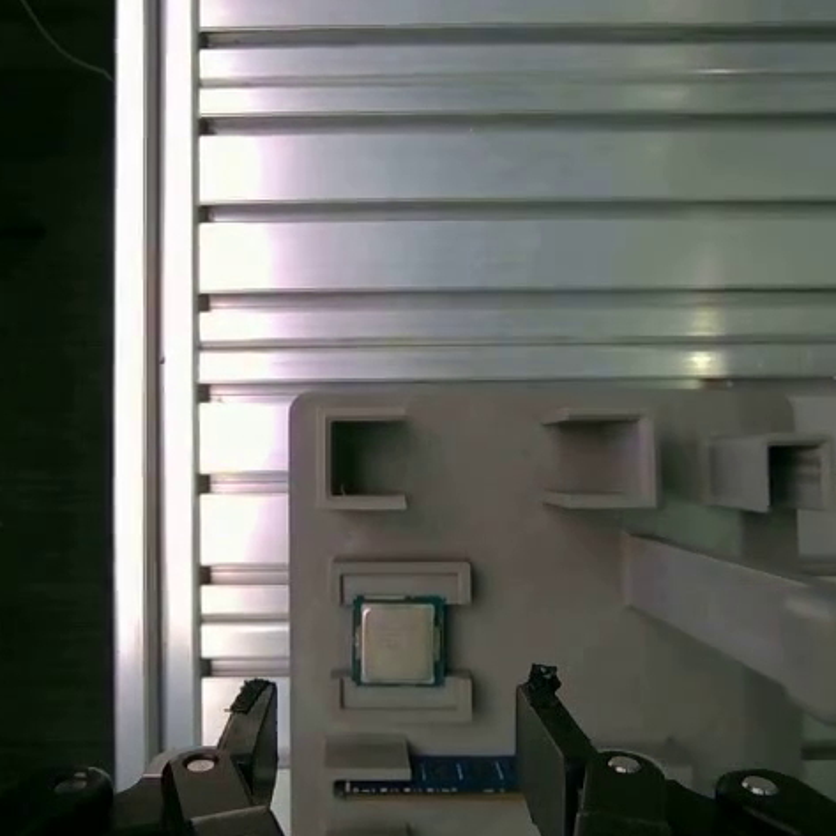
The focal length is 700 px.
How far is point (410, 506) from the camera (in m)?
0.301
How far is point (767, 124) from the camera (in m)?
0.311
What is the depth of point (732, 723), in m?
0.297
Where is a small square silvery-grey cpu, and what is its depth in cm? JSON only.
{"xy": [398, 633], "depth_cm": 28.5}
